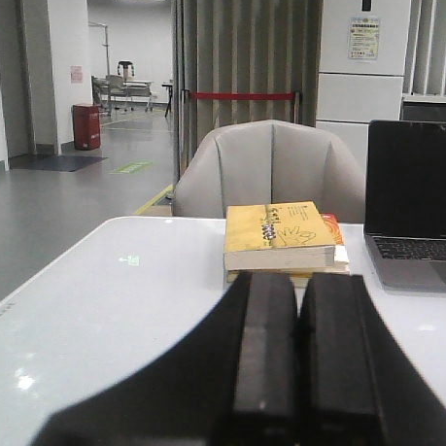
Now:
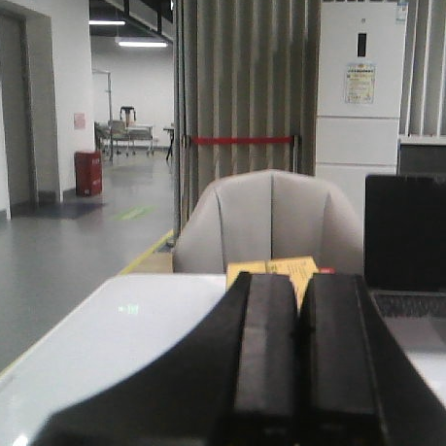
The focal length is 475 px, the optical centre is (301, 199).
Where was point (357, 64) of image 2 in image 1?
[361, 19]
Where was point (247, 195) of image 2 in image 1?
[247, 143]
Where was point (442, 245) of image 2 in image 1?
[445, 191]
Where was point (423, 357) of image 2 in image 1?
[422, 294]
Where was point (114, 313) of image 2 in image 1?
[113, 249]
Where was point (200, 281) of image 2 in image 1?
[200, 223]
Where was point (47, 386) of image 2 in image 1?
[46, 312]
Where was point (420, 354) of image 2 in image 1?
[419, 292]
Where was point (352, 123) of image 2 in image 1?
[355, 80]
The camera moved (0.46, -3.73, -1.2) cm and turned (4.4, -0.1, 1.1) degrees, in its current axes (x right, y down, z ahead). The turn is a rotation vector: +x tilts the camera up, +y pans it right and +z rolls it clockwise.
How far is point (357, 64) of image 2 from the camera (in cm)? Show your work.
Match in image 1: (361, 19)
Lens distortion: small
Corrected for the turn = (361, 19) rotated by (-4.4, 0.1, -1.1) degrees = (357, 58)
Disparity in y = 58 - 64 = -6 px, too small to triangulate
Depth by eye ≈ 315.6 cm
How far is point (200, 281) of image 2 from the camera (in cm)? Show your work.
Match in image 1: (200, 223)
Lens distortion: small
Corrected for the turn = (200, 223) rotated by (-4.4, 0.1, -1.1) degrees = (201, 262)
Disparity in y = 262 - 281 = -19 px
Pixels from centre = 262 - 199 = 63 px
Depth = (focal length * move down - pixels from centre * move ahead) / disparity = (475 * (-3.73) - 63 * (-1.2)) / (-19) = (-1771.75 - (-75.6)) / (-19) = -1696.15 / (-19) = 89.3 cm
